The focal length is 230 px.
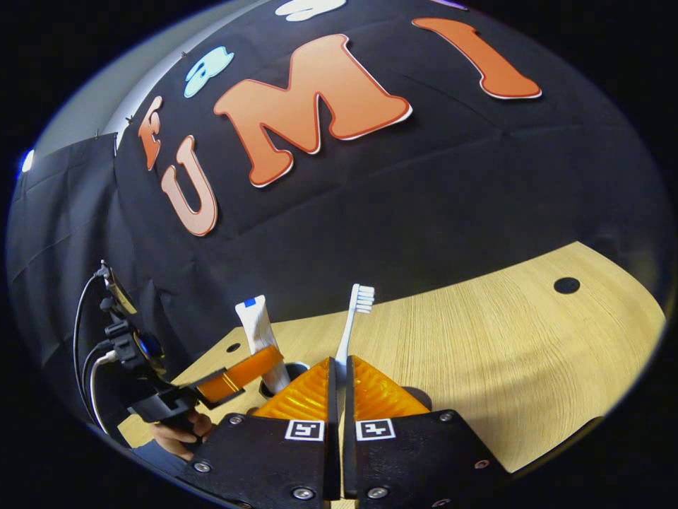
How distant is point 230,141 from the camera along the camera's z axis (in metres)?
0.41

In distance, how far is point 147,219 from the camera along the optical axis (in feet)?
2.10

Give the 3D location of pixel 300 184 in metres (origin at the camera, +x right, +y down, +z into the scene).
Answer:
(-0.075, -0.155, 0.420)

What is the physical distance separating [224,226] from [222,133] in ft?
0.90

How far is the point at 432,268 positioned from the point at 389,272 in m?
0.09

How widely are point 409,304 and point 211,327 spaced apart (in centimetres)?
76.7

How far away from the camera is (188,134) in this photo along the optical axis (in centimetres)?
43.5

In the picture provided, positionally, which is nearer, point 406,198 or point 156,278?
point 406,198

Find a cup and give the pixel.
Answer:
(300, 368)

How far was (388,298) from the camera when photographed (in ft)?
1.62

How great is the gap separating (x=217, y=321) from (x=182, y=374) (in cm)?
30.5

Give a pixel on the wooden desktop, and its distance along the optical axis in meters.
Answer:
(505, 353), 0.206 meters

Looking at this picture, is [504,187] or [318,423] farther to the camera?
[504,187]

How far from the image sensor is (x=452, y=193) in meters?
0.34

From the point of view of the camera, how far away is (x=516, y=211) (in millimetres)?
312

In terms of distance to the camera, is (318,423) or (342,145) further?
(342,145)

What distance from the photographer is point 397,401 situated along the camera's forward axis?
3.27 inches

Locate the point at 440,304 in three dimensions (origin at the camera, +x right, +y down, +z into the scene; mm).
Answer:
(196, 108, 397)

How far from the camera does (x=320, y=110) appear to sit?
328mm

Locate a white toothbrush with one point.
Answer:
(345, 341)
